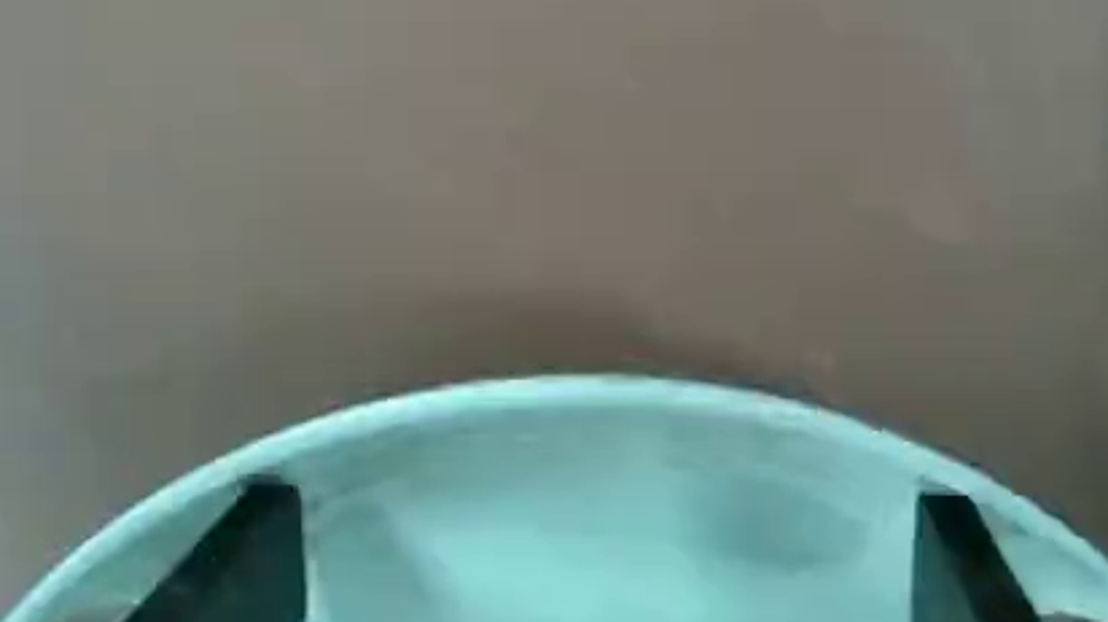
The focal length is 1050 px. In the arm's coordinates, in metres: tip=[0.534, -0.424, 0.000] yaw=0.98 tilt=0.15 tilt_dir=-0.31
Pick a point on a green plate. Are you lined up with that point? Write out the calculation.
Green plate: at (614, 609)
Spot straight below the gripper: (616, 504)
Error right in the image ≈ 0.000 m
Error up in the image ≈ -0.016 m
Image right, in the arm's axes = (cos(yaw), sin(yaw)) = (cos(0.98), sin(0.98)) = (0.557, 0.830)
Image up, in the arm's axes = (-sin(yaw), cos(yaw)) = (-0.830, 0.557)
Move = error right × image right + error up × image up = 0.000 × (0.557, 0.830) + (-0.016) × (-0.830, 0.557) = (0.013, -0.009) m
Goal = tip + move = (0.534, -0.424) + (0.013, -0.009) = (0.547, -0.433) m
Distance to move = √(0.013² + (-0.009)²) = 0.016 m
Lined up (within 0.02 m)? 0.016 < 0.02, so yes
